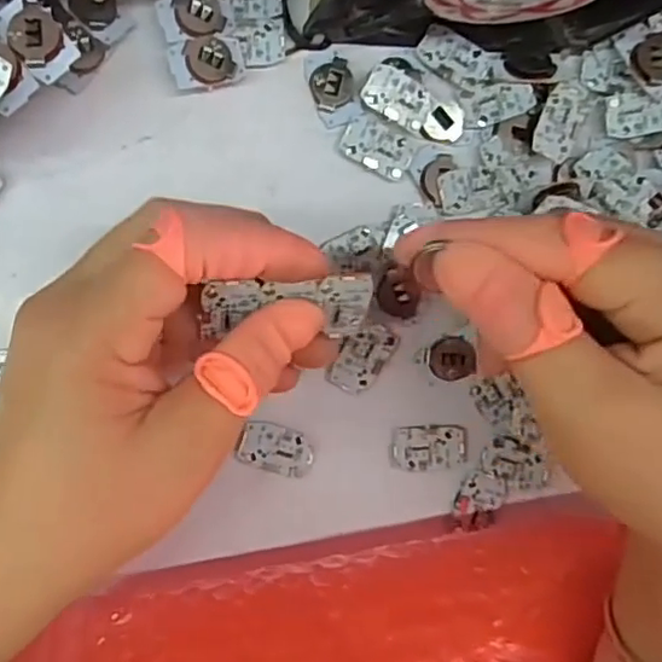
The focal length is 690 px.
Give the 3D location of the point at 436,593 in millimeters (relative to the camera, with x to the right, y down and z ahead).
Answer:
(31, 83, 230)

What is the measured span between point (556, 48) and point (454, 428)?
0.533 ft

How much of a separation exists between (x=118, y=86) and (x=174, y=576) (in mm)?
191

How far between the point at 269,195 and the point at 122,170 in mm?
60

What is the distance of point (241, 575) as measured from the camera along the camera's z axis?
0.25 metres

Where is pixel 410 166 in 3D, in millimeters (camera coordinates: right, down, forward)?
(30, -69, 289)

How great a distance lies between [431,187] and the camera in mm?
290

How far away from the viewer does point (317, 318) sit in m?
0.22

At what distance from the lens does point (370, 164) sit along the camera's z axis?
0.928ft

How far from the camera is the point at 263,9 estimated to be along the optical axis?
0.27m

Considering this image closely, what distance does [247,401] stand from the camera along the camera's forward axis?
0.20m

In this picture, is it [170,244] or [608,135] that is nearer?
[170,244]

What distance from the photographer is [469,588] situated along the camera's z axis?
23.2 cm

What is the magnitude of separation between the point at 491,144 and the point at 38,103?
18.4 centimetres

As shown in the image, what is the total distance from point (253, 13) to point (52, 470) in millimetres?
192

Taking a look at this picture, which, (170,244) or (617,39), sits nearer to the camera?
(170,244)

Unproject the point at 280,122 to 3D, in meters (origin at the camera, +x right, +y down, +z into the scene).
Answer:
(-0.022, -0.085, 0.275)

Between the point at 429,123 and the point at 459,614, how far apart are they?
18.4 cm

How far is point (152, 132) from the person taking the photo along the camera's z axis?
26.5cm

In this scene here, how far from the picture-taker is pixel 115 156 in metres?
0.26
